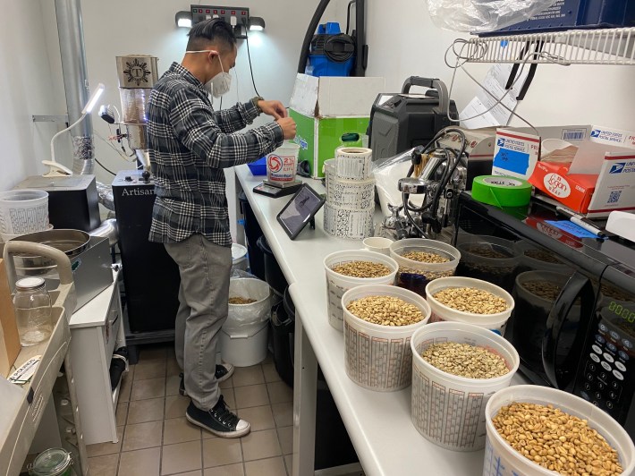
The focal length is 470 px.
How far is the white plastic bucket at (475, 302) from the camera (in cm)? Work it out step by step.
Edge pixels: (425, 290), (514, 308)
Actual span ≈ 17.0 cm
Apparent span = √((514 − 425)² + (308 − 290)²) = 91 px
Distance = focal length × actual span / apparent span = 470 × 17.0 / 91 = 87.8 cm
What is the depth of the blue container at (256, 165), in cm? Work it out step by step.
Edge pixels: (264, 156), (264, 176)
Actual span ≈ 10.8 cm
Apparent span = 176 − 156 = 20 px
Distance = focal length × actual span / apparent span = 470 × 10.8 / 20 = 253.8 cm
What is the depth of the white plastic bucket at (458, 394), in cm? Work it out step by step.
Edge pixels: (464, 323), (464, 451)
Actual span ≈ 19.9 cm
Apparent span = 451 − 323 = 128 px
Distance = focal length × actual span / apparent span = 470 × 19.9 / 128 = 73.1 cm
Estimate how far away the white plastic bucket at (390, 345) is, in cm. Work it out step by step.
Edge pixels: (386, 285), (386, 391)
Actual span ≈ 19.2 cm
Apparent span = 391 − 285 = 106 px
Distance = focal length × actual span / apparent span = 470 × 19.2 / 106 = 85.1 cm
